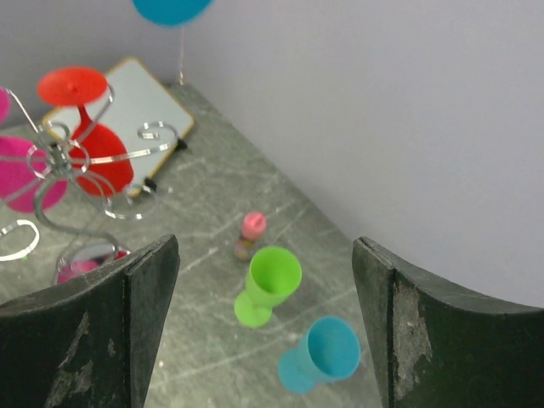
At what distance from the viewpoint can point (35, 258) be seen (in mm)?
588

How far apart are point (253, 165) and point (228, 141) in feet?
0.332

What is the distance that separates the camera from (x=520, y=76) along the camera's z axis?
0.438 m

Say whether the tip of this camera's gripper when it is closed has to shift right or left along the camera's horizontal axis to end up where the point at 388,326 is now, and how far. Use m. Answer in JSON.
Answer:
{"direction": "right", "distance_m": 0.037}

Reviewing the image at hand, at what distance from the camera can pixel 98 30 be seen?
752 millimetres

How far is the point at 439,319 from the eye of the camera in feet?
0.239

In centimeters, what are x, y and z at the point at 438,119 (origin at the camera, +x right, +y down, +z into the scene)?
(25.8, -13.3, 53.6)

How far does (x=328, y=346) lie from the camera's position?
0.528 metres

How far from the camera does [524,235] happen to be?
512 millimetres

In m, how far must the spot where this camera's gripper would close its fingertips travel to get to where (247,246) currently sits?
0.511

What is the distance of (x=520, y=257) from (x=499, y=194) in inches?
4.40

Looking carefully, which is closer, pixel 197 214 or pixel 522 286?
pixel 522 286

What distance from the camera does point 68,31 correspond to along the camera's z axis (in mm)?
713

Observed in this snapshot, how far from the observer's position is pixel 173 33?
2.943ft

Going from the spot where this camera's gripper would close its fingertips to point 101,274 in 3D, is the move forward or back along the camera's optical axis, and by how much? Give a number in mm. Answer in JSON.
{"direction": "back", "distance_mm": 55}

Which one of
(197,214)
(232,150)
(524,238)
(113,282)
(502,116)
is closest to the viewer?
(113,282)

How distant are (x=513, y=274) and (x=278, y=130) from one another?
0.562 m

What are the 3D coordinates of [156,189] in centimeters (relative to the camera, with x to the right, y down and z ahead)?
(-27.0, -2.8, 74.2)

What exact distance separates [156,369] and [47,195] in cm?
31.5

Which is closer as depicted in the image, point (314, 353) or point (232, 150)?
point (314, 353)

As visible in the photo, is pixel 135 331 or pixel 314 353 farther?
pixel 314 353

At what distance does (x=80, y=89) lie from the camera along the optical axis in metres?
0.394

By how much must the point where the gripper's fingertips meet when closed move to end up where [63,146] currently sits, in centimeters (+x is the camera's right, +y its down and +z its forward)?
(-22.0, -7.4, 19.4)

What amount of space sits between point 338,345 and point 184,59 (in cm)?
86.5

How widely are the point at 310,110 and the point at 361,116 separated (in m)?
0.126

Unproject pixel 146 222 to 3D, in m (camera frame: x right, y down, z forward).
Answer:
(-0.272, 0.043, 0.689)

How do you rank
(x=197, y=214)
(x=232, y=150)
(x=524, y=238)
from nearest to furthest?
(x=524, y=238) < (x=197, y=214) < (x=232, y=150)
